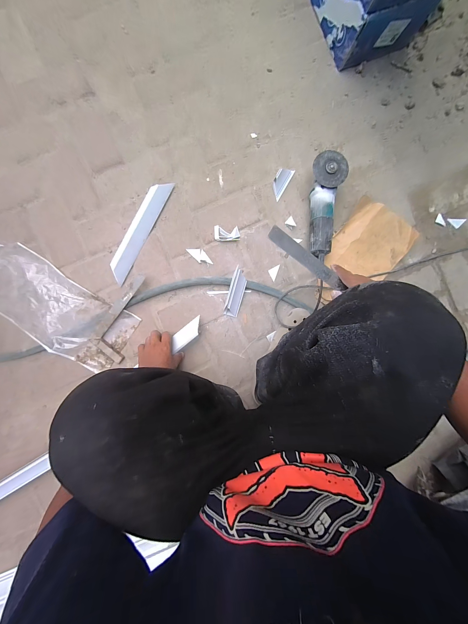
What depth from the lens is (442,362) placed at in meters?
0.229

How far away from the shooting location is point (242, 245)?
68.3 cm

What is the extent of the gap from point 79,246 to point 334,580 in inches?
35.37

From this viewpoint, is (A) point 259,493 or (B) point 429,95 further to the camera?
(B) point 429,95

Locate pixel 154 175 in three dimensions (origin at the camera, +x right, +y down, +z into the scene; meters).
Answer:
(-0.226, -0.388, 0.657)

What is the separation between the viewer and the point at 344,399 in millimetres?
277

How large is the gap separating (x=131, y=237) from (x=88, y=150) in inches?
10.41

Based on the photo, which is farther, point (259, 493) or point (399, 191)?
point (399, 191)

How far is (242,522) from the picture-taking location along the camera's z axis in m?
0.226

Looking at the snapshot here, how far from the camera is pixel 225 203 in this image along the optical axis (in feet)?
2.205

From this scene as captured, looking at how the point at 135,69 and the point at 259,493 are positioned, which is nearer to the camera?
the point at 259,493

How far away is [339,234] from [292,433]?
57.8cm

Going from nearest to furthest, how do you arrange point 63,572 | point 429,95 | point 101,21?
1. point 63,572
2. point 101,21
3. point 429,95

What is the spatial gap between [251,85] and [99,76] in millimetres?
418

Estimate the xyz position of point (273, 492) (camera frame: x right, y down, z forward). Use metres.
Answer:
(0.045, 0.207, 0.265)

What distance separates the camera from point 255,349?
2.272ft

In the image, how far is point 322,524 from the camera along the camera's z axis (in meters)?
0.216

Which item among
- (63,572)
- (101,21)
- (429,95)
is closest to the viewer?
(63,572)

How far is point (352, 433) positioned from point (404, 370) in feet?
0.383

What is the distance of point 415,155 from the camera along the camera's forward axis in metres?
0.708

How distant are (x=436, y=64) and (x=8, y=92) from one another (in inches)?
49.22

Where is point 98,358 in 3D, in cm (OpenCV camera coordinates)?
(-39.2, 13.3, 66.6)

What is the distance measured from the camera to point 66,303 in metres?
0.646
